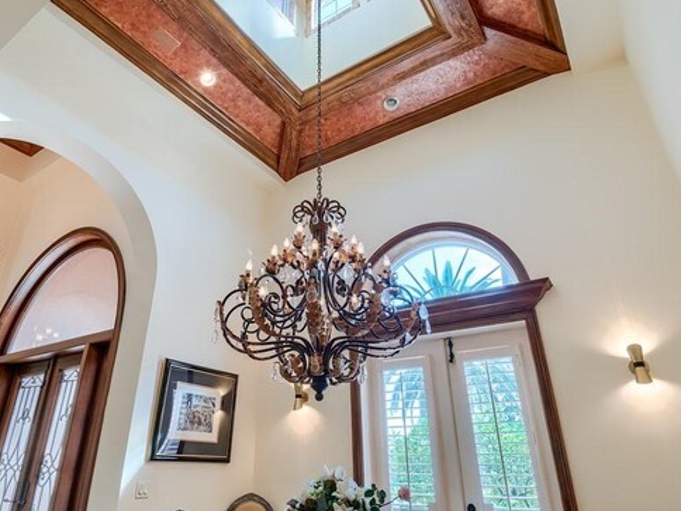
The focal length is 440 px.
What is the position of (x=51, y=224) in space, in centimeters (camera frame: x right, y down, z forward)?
(-347, -37, 503)

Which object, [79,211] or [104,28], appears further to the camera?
[79,211]

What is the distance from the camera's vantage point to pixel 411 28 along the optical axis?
3970mm

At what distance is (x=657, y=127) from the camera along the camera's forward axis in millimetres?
3346

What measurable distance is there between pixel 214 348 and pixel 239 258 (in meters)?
1.07

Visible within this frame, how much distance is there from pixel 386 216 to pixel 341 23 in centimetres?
201

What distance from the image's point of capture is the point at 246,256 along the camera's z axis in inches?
188

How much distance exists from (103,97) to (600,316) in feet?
13.8

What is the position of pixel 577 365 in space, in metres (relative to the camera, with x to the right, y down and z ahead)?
(1.64, 0.76, 3.22)

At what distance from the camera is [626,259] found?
3278mm

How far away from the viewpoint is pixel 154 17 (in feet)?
11.4

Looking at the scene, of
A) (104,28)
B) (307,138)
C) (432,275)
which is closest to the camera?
(104,28)

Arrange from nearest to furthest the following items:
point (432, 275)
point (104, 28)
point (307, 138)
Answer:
point (104, 28) < point (432, 275) < point (307, 138)

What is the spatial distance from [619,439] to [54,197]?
6077mm

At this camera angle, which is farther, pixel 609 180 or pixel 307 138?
pixel 307 138

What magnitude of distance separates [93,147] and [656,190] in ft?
14.1

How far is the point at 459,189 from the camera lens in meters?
4.16

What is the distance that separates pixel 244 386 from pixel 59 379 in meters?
1.85

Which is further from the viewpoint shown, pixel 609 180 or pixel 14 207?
pixel 14 207

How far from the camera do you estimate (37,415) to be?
419 centimetres

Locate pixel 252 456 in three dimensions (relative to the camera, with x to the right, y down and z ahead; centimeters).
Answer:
(-85, 191, 419)

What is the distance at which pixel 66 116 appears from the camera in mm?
3324

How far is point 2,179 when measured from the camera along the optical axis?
5.46m
